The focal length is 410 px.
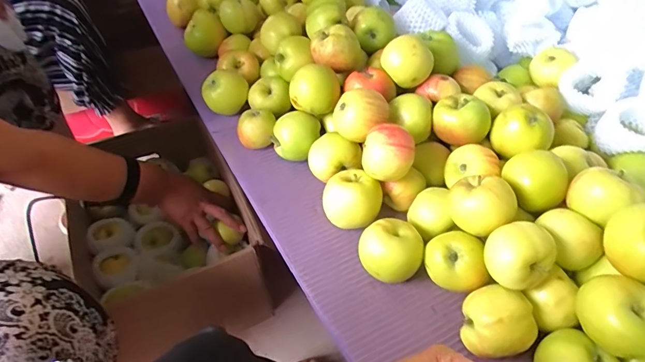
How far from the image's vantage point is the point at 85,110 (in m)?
1.089

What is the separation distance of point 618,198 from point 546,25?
0.385m

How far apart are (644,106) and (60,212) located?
1.138 meters

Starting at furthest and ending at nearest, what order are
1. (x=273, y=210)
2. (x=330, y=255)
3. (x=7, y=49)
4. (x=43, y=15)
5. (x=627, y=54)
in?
1. (x=43, y=15)
2. (x=7, y=49)
3. (x=627, y=54)
4. (x=273, y=210)
5. (x=330, y=255)

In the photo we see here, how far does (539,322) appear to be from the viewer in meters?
0.381

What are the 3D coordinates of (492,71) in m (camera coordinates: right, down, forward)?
(0.285, -0.184, 0.694)

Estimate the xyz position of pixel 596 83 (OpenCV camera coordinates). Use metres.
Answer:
(0.382, -0.136, 0.577)

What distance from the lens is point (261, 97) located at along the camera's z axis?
1.982ft

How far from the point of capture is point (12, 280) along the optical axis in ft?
1.342

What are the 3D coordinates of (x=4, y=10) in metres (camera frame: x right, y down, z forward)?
(-0.533, -0.287, 0.695)

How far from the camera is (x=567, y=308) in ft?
1.227

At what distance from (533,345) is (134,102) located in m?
1.115

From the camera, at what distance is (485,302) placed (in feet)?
1.224

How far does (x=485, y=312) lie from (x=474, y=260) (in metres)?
0.048

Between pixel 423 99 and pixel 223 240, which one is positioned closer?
pixel 423 99

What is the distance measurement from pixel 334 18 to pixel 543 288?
0.408 metres

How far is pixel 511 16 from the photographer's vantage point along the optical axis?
725 millimetres

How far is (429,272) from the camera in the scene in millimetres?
418

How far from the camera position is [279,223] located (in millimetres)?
505

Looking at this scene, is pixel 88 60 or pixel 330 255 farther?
pixel 88 60

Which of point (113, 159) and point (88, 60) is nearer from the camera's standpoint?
point (113, 159)

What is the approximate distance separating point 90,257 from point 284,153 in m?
0.443

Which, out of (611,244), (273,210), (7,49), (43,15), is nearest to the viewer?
(611,244)
